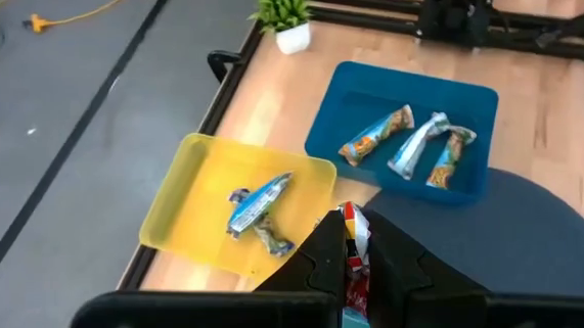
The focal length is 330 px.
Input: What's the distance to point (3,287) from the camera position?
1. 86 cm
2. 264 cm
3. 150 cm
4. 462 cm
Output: 3.
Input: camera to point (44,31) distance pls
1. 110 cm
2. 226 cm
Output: 2.
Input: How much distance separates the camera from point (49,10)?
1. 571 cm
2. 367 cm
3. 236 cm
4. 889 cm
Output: 3.
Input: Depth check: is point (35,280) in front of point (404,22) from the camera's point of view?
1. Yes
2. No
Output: 2.
